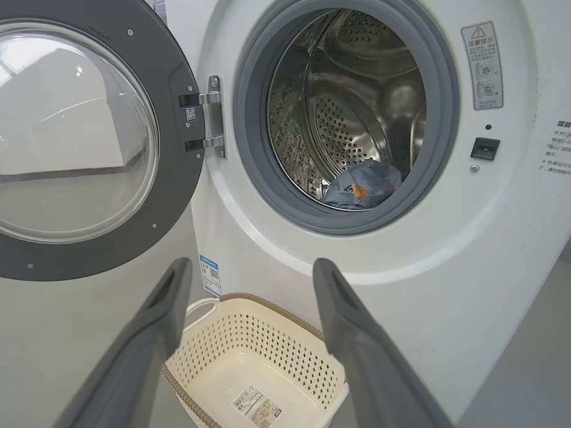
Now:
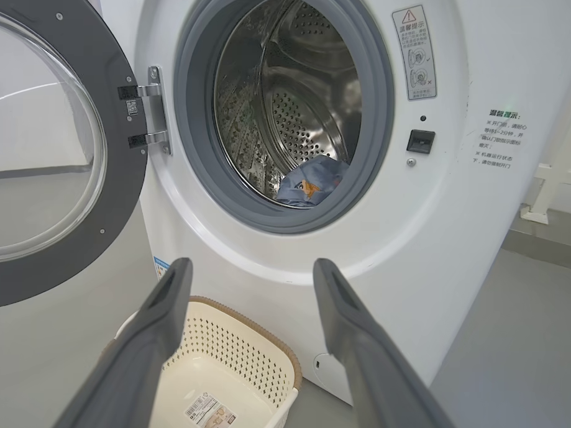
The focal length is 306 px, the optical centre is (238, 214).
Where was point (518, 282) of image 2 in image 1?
[563, 290]
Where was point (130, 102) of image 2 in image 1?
[189, 110]
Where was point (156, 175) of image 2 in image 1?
[209, 177]
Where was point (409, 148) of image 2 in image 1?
[473, 155]
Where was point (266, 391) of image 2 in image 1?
[311, 387]
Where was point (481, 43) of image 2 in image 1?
[551, 59]
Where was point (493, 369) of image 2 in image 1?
[538, 376]
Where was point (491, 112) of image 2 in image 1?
[559, 123]
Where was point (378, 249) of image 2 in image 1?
[435, 251]
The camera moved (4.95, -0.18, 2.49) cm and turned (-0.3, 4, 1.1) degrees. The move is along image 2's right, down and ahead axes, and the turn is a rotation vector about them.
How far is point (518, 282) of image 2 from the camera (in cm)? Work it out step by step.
Match in image 1: (563, 290)
Lens distortion: too large to triangulate
Depth: about 74.7 cm
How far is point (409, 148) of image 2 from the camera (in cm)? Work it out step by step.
Match in image 1: (473, 155)
Lens distortion: too large to triangulate
Depth: about 29.4 cm
